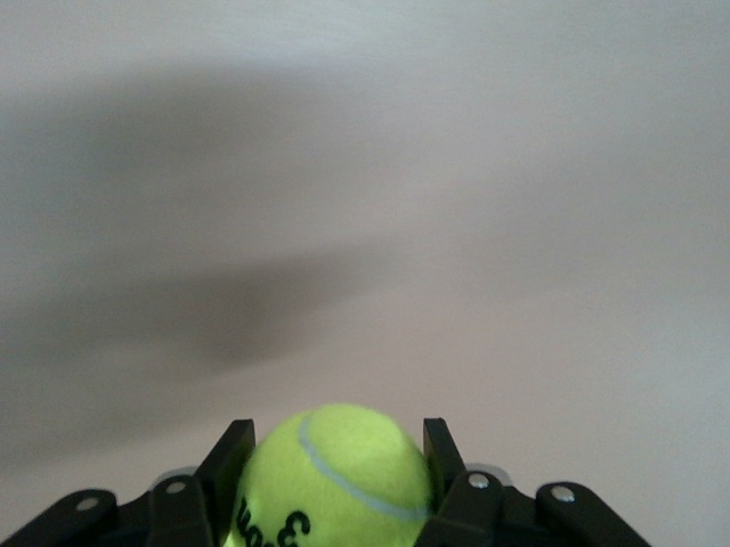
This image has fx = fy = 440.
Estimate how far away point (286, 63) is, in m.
0.24
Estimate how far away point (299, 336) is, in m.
0.31
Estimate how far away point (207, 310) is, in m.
0.29
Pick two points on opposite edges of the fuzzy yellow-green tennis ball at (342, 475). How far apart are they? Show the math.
Physical size ≈ 5.6 cm
Opposite edges: (241, 475), (428, 475)
Size in the image = 428 − 241 = 187 px
